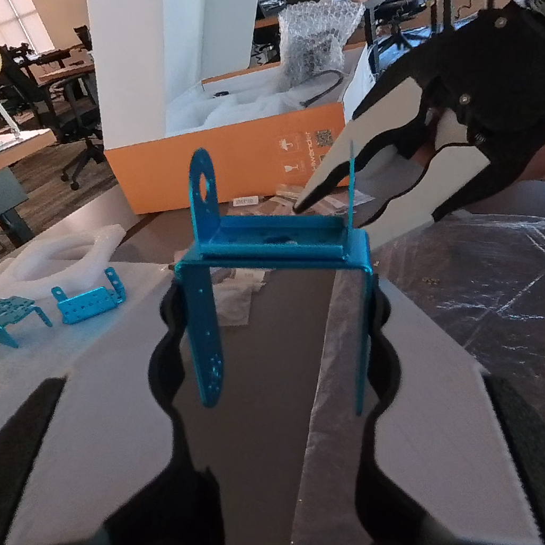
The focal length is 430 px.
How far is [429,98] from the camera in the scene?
0.265 meters

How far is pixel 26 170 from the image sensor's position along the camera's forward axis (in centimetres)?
428.4

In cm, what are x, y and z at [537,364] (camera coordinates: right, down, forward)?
(14.9, 5.3, 23.1)

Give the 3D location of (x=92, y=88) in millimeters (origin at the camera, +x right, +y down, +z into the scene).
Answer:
(-1515, -1525, 3855)

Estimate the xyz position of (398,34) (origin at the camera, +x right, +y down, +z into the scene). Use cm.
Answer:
(116.5, -213.8, 414.2)

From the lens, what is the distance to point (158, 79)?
463mm

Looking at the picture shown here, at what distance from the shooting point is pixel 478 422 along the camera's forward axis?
7.7 cm

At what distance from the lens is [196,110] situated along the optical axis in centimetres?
71.6

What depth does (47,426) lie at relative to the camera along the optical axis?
0.251 feet

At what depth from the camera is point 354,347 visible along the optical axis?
277 mm

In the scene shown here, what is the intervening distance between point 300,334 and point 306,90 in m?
0.417

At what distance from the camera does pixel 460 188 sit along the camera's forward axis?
0.241m

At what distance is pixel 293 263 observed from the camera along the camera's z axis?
0.118 meters
